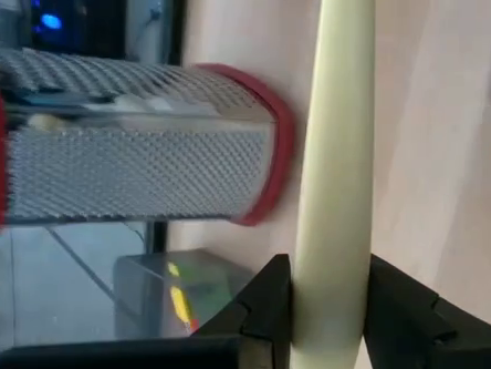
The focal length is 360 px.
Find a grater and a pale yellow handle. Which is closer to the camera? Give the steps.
Grater: at (111, 139), depth: about 18.5 cm
Pale yellow handle: at (337, 166), depth: about 8.5 cm
Comparison: 8.5 < 18.5
Answer: pale yellow handle
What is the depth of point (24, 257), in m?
3.884
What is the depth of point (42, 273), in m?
3.570
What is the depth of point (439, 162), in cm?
21.4
